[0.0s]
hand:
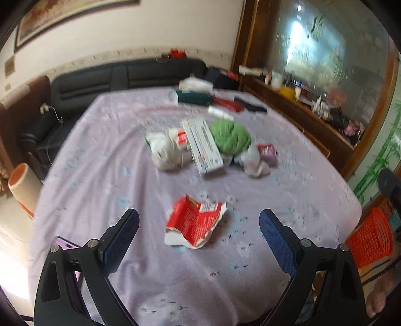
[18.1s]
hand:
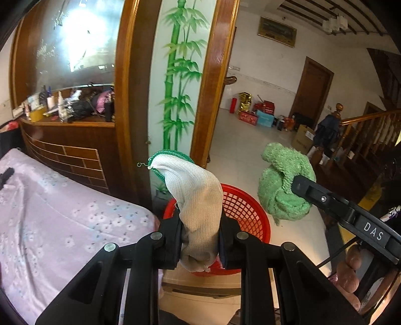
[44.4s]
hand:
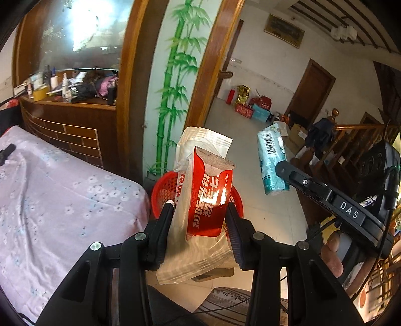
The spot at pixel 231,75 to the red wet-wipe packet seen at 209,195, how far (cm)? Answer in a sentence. The 3D distance between the spot at pixel 231,75 and the red wet-wipe packet seen at 209,195 comes to 73.7 centimetres.
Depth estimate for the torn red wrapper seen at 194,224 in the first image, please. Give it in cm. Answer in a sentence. The torn red wrapper seen at 194,224 in the first image sits 22.8 centimetres from the camera.
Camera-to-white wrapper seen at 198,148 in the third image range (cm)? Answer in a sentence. From the lens, the white wrapper seen at 198,148 in the third image is about 11.2 centimetres away.
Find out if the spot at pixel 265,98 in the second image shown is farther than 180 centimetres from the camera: Yes.
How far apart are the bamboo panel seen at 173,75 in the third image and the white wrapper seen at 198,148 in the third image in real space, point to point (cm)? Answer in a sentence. The 3D distance between the bamboo panel seen at 173,75 in the third image and the white wrapper seen at 198,148 in the third image comes to 49.9 centimetres.
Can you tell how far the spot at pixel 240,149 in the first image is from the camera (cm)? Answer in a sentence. The camera depth at the spot at pixel 240,149 in the first image is 29.9 centimetres.
